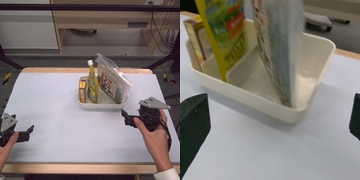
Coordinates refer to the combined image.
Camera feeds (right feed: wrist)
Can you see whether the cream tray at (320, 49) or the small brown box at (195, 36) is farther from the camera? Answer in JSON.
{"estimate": "cream tray"}
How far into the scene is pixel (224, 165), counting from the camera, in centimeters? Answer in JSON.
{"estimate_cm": 22.2}
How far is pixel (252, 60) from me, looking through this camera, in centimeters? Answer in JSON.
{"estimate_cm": 32.6}
